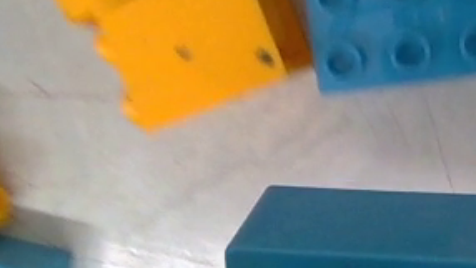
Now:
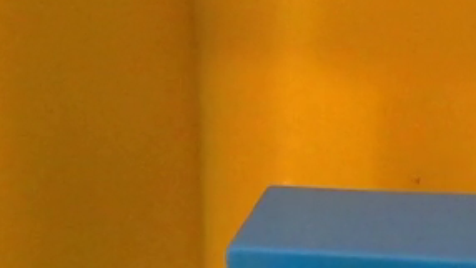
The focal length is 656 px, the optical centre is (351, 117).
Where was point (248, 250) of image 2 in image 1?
moved
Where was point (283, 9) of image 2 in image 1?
out of view
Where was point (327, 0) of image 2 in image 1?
out of view
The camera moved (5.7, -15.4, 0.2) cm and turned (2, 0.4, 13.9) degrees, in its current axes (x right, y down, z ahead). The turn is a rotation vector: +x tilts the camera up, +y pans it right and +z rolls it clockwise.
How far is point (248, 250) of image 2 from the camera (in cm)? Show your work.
In image 1: it moved, so can't triangulate
Estimated depth ≈ 7.6 cm
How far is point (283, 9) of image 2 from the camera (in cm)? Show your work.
In image 1: out of view, so can't triangulate
Estimated depth ≈ 13.9 cm
